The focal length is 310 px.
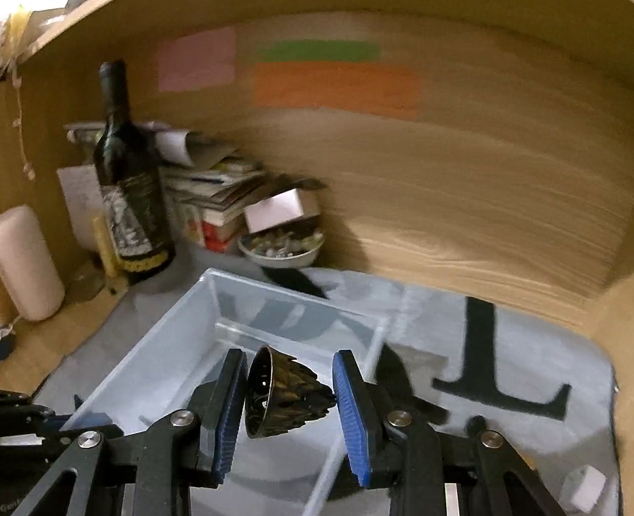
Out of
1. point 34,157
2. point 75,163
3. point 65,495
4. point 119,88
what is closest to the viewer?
point 65,495

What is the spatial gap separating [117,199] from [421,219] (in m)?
0.35

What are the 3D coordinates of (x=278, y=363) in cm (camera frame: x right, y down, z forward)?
(-1.4, 3.8, 10.8)

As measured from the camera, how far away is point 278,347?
0.906 ft

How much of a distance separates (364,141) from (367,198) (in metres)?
0.07

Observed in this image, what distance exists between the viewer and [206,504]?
0.506 feet

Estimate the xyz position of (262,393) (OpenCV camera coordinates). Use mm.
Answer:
(-19, 48, 102)

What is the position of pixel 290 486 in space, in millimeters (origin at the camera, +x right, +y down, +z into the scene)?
(-15, 155, 172)

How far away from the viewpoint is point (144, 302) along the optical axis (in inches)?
12.64

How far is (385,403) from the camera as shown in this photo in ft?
0.28

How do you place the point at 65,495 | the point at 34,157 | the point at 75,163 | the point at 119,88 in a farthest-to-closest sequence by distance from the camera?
the point at 75,163, the point at 34,157, the point at 119,88, the point at 65,495

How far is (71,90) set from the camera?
0.31m

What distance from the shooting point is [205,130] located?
16.54 inches

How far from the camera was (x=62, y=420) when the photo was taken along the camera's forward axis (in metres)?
0.13

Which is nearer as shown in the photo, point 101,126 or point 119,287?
point 101,126

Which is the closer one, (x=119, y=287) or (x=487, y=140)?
(x=487, y=140)

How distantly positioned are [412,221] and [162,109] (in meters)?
0.42

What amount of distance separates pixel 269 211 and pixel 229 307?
0.13m

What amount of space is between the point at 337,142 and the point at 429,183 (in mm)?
119

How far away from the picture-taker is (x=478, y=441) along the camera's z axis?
6.6cm

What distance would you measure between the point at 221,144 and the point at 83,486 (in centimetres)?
43.8

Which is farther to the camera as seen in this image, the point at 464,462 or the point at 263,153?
the point at 263,153

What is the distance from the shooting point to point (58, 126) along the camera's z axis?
309mm
